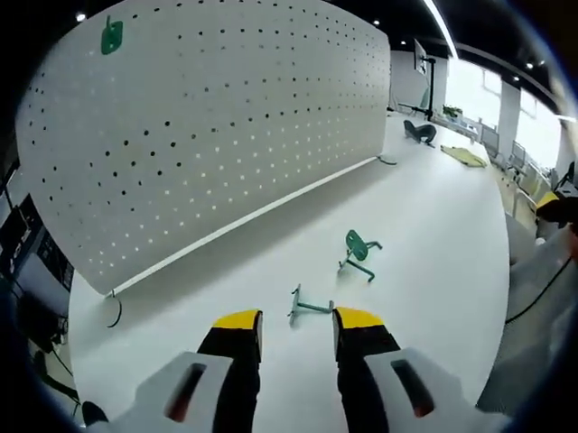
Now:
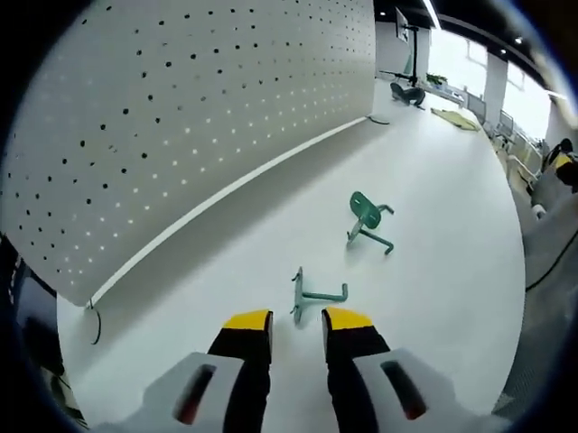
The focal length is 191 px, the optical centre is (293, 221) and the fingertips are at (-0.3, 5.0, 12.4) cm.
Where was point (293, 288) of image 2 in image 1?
[292, 299]
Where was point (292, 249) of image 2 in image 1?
[293, 270]
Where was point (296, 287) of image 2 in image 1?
[294, 298]
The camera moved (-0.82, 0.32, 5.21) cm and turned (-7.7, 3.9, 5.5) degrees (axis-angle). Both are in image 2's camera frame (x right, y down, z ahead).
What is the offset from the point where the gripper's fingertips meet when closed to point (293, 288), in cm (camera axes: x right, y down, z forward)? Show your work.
In image 1: (292, 299)
Lens distortion: too large to triangulate
Estimated depth ≈ 15.0 cm
Right of the camera ≈ 0.0 cm
Down from the camera ≈ 5.6 cm
Offset = (right, down, depth) − fingertips = (0.0, 5.6, 15.0) − (-0.3, 5.0, 12.4) = (0.3, 0.6, 2.6) cm
Between the fingers? no
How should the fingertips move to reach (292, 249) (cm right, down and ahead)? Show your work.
In image 1: (293, 270)
Lens distortion: small
Without the rotation = (293, 270) rotated by (7.7, -3.9, -5.5) degrees = (284, 244)
Parallax in x = 284 − 292 = -8 px, too small to triangulate
Estimated depth ≈ 17.6 cm
Right of the camera = (x − centre x) × depth ÷ focal length = (292 − 293) × 17.6 ÷ 191 = -0.1 cm
Down from the camera = (y − centre y) × depth ÷ focal length = (249 − 221) × 17.6 ÷ 191 = 2.6 cm
Offset = (right, down, depth) − fingertips = (-0.1, 2.6, 17.6) − (-0.3, 5.0, 12.4) = (0.2, -2.4, 5.2) cm
Between the fingers? no
